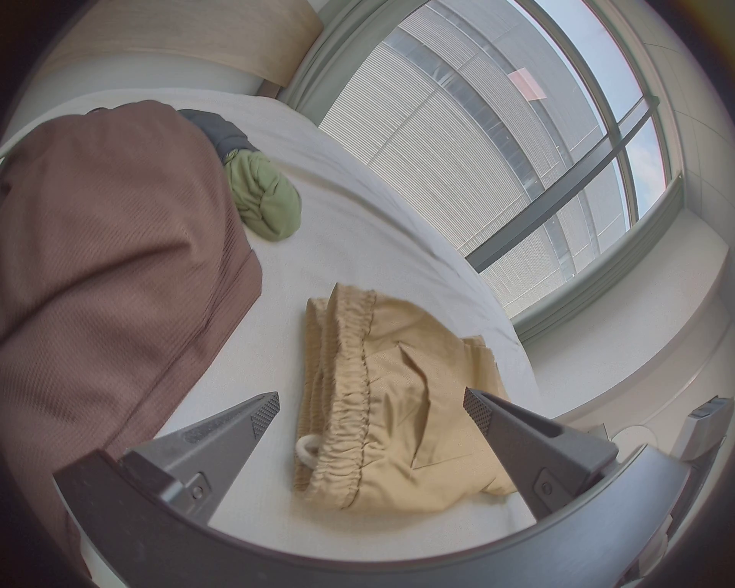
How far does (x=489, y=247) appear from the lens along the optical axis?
1.26 meters

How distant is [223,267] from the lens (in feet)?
0.43

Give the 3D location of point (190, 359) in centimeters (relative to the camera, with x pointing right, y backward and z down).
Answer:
(-11.0, -9.4, 4.1)

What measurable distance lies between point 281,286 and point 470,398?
0.18m

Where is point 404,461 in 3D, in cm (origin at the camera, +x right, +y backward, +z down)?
(2.6, -11.3, 11.8)

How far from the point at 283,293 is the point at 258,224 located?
0.279 feet

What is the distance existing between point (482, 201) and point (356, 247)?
48.42 inches

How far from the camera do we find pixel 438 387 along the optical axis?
0.16 m

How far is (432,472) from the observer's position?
0.407 ft

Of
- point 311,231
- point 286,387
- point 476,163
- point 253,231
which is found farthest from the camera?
point 476,163

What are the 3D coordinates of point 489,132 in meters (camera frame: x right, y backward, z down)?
(0.685, -0.804, -0.908)

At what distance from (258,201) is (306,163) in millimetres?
280

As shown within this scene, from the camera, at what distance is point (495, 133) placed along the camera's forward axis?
2.613 feet

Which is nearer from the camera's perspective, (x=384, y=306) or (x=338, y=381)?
(x=338, y=381)

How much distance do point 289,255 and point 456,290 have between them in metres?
0.50

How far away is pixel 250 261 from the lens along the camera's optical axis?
0.16 metres

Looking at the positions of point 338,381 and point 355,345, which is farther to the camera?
point 355,345

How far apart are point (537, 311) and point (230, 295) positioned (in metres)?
1.97

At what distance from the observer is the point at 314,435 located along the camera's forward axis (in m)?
0.10

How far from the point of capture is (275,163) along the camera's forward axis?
0.949 ft

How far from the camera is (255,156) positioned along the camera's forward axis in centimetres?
18.7

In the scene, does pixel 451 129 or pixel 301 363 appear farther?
pixel 451 129

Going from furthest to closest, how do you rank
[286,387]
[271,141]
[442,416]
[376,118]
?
[376,118] > [271,141] > [442,416] > [286,387]
